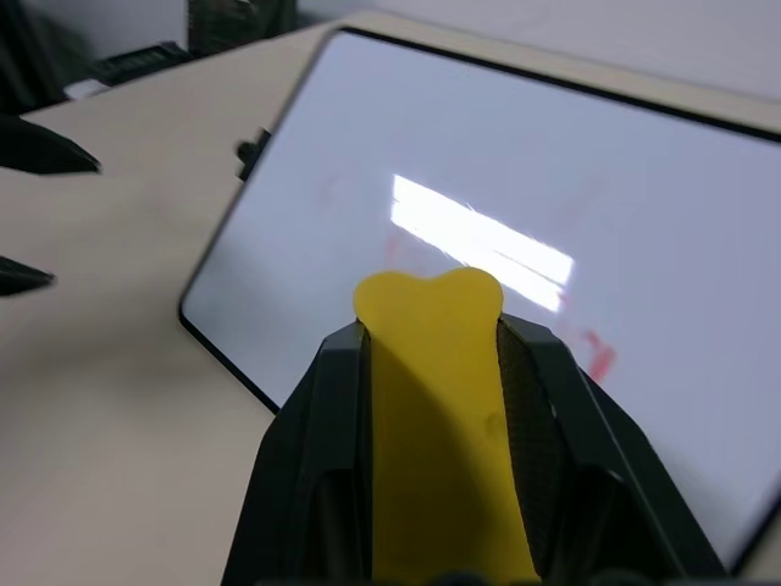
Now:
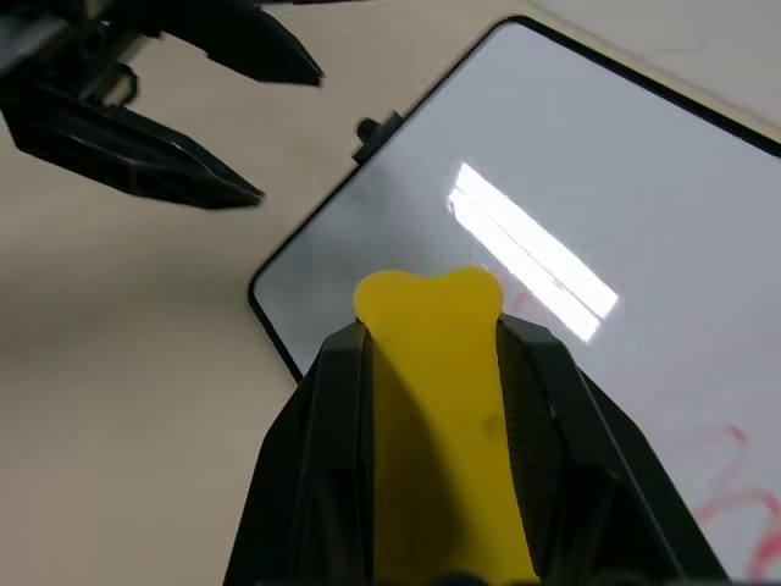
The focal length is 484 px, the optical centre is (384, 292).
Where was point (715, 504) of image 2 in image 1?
hidden
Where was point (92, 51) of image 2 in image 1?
out of view
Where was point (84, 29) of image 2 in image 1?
out of view
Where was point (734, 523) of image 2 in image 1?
hidden
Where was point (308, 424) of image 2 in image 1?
on the gripper
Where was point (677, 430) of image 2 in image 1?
hidden
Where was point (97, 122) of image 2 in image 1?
out of view
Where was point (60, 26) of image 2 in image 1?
out of view
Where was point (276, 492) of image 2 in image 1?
on the gripper
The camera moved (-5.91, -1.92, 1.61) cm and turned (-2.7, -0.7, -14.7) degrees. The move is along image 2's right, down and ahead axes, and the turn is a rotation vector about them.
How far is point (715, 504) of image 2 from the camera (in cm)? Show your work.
In image 1: hidden, so can't triangulate
Estimated depth ≈ 14.8 cm
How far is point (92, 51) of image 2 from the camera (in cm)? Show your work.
In image 1: out of view, so can't triangulate
Estimated depth ≈ 15.8 cm
